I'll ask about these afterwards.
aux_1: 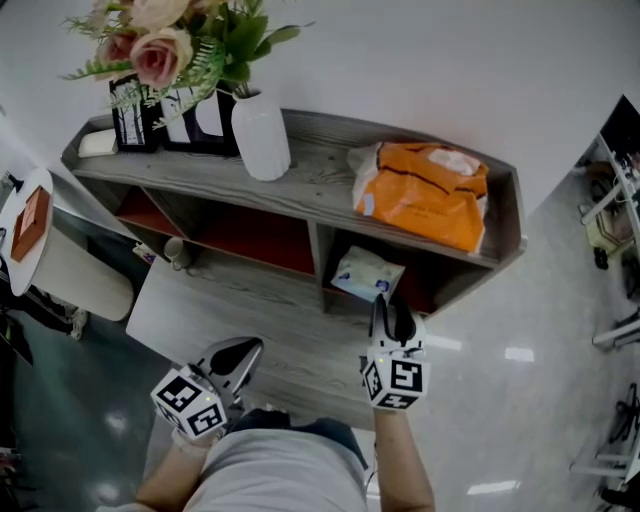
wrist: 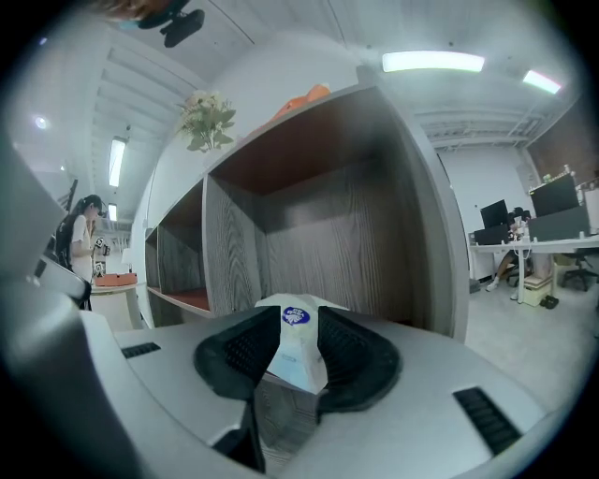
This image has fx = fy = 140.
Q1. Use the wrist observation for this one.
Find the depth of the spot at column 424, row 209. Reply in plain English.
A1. Depth: 97 mm.

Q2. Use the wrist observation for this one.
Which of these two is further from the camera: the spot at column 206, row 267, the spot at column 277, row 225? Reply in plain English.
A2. The spot at column 277, row 225, by depth.

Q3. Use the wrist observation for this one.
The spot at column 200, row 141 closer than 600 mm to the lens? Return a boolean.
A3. True

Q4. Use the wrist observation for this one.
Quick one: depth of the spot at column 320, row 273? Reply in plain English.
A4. Close to 237 mm.

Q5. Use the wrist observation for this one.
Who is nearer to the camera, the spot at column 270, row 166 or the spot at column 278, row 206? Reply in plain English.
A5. The spot at column 270, row 166, by the look of it.

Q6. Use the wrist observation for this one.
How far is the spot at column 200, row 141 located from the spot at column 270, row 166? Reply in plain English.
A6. Around 274 mm, point to point.

